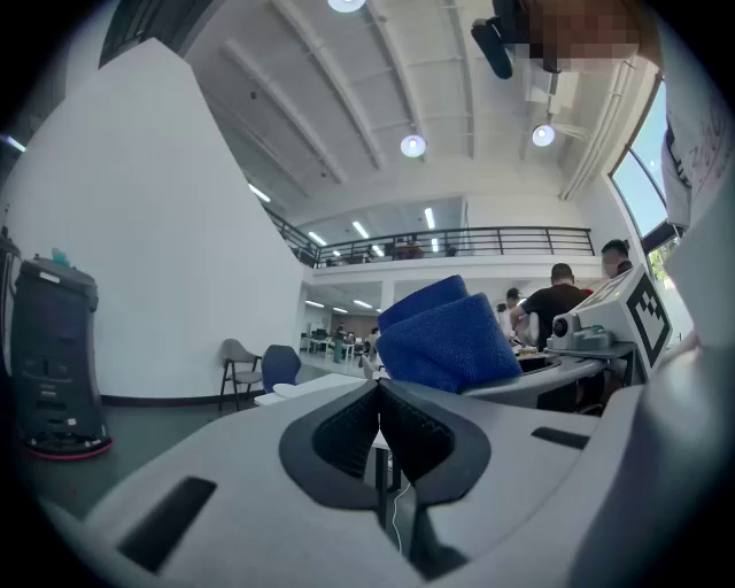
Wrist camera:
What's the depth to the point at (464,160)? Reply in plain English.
The depth is 3.97 m.

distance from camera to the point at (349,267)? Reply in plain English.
The camera is 4.51 m from the point at (349,267).

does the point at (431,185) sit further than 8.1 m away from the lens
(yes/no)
no

